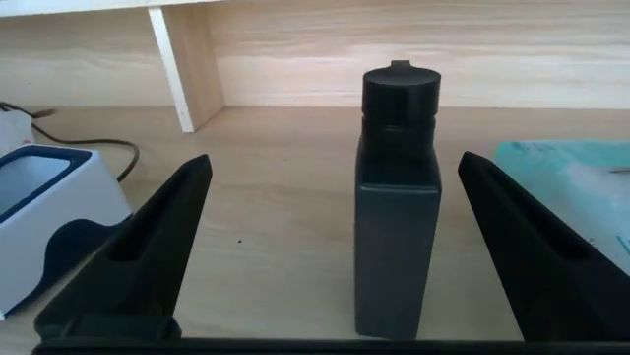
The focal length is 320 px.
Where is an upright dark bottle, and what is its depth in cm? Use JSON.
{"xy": [396, 227], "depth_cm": 13.1}
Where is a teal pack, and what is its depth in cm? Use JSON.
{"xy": [571, 168], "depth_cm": 19.5}
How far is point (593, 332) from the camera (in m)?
0.064
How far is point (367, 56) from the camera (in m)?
0.438
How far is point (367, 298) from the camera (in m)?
0.161
